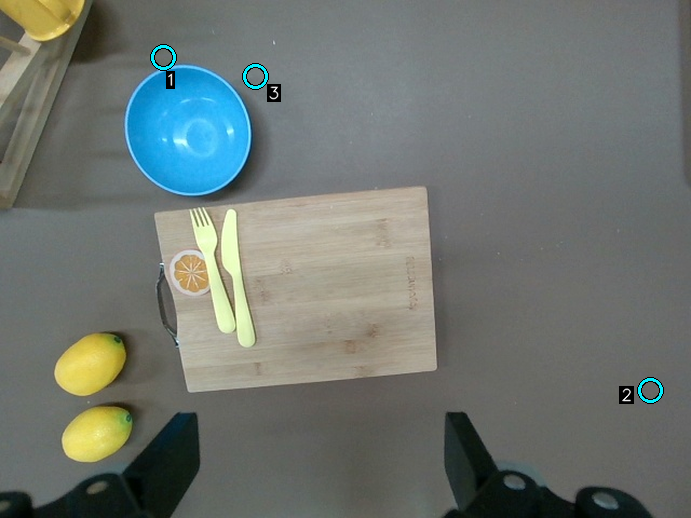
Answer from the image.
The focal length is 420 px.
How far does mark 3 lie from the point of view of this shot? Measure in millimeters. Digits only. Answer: 485
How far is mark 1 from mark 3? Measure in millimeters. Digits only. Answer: 107
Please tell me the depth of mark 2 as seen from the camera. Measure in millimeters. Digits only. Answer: 568
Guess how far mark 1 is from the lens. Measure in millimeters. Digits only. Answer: 480
